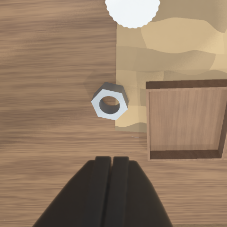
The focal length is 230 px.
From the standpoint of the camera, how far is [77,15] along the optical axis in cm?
24.6

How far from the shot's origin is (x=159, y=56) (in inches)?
10.07

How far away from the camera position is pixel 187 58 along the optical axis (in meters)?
0.253

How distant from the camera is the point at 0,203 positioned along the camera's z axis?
1.429 feet

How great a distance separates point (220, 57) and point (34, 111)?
0.801ft

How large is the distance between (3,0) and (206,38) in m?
0.216

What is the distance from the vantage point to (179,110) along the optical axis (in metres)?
0.286

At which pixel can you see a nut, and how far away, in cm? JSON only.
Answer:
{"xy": [107, 109], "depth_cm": 28.9}

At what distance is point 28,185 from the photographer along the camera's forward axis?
1.315 ft

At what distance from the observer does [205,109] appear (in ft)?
0.922

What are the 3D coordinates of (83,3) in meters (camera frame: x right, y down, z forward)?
(-0.030, -0.113, 0.239)

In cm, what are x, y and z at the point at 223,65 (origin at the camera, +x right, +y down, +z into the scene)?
(12.7, -5.5, 25.2)

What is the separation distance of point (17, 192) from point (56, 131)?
162 millimetres

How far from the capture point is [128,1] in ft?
0.719

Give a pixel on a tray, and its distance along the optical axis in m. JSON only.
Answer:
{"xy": [189, 118], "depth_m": 0.291}
